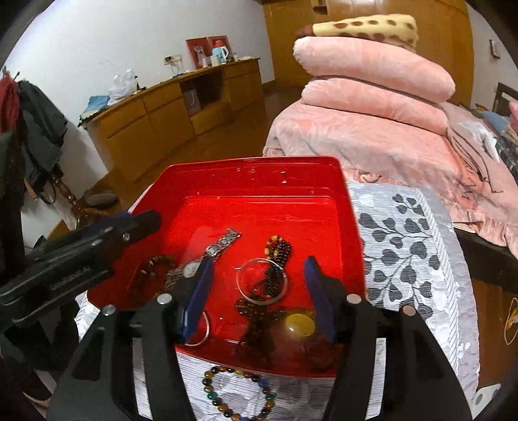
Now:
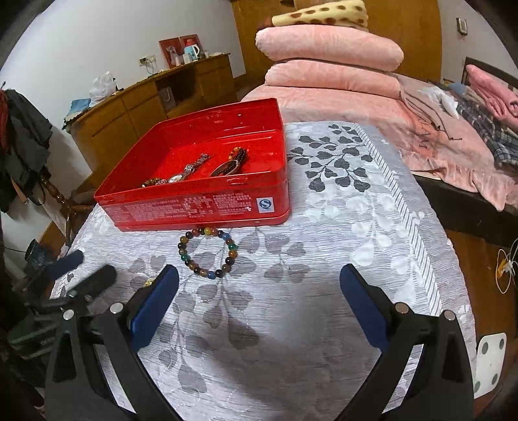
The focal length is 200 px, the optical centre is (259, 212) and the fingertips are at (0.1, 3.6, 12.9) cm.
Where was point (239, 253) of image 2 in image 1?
[277, 403]
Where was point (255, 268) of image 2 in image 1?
[292, 418]
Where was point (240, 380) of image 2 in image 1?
out of view
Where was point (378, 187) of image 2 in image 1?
[440, 315]
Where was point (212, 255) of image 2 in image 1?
[244, 399]
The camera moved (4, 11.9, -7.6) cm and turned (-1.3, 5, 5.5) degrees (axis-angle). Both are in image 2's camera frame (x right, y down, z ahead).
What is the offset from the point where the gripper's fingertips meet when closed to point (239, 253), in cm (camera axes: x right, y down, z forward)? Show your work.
Match in image 1: (277, 403)
Lens distortion: too large to triangulate
Estimated depth ≈ 19.2 cm
Right of the camera = (x − centre x) × depth / focal length = (239 − 259) × 19.2 / 200 = -1.9 cm
Down from the camera = (y − centre y) × depth / focal length = (253 − 212) × 19.2 / 200 = 3.9 cm
Offset = (right, down, depth) − fingertips = (-1.9, 3.9, 19.2) − (0.1, 3.6, 12.9) = (-2.0, 0.3, 6.3) cm
Between the fingers? no
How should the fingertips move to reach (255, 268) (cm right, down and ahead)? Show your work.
Match in image 1: (292, 418)
Lens distortion: too large to triangulate
Estimated depth ≈ 17.8 cm
Right of the camera = (x − centre x) × depth / focal length = (255 − 259) × 17.8 / 200 = -0.4 cm
Down from the camera = (y − centre y) × depth / focal length = (268 − 212) × 17.8 / 200 = 5.0 cm
Offset = (right, down, depth) − fingertips = (-0.4, 5.0, 17.8) − (0.1, 3.6, 12.9) = (-0.5, 1.4, 4.9) cm
Between the fingers? no
